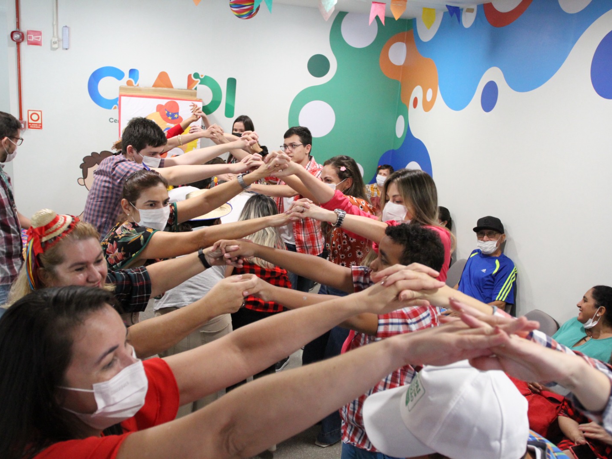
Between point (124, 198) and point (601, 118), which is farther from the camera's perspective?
point (601, 118)

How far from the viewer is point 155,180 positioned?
222 cm

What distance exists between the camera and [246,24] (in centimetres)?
580

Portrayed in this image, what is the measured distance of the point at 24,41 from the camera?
521cm

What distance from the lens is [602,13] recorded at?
10.8ft

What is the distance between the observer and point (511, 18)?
4.17 meters

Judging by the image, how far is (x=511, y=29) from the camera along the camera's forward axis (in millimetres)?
4175

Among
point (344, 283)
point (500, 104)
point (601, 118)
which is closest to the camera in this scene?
point (344, 283)

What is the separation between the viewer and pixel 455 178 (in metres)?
5.00

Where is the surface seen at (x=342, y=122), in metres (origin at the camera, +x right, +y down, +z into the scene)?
(0.50, -1.50, 6.34)

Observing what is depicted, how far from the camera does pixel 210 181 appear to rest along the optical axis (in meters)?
4.53

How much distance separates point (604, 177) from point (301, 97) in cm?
390

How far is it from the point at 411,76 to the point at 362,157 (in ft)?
4.11

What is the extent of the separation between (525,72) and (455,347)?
3886 mm

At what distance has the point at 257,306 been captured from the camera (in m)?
2.64

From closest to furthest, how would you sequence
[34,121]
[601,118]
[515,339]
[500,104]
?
[515,339] < [601,118] < [500,104] < [34,121]

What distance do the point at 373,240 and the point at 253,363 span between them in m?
1.23

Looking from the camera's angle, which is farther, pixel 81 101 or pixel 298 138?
pixel 81 101

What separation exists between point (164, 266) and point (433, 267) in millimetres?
1074

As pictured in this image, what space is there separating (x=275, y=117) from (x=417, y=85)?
6.28 ft

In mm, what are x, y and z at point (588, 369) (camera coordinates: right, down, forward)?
(495, 245, 803)

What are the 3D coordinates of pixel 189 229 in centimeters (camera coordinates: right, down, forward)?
(-75, 0, 291)

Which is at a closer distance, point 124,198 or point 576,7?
point 124,198
